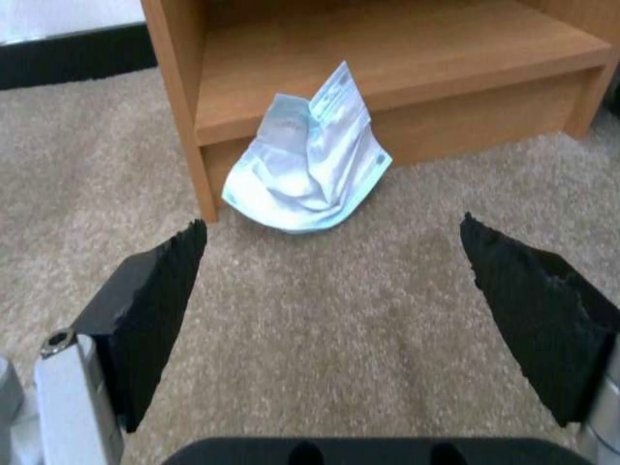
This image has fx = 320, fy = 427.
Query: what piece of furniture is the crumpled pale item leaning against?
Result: the wooden shelf unit
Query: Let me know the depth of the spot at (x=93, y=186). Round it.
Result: 0.34 m
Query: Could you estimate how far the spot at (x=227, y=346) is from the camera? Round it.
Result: 0.23 m
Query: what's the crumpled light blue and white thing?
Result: a disposable face mask
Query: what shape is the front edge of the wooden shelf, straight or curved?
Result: straight
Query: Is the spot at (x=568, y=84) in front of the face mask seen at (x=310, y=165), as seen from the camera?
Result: no
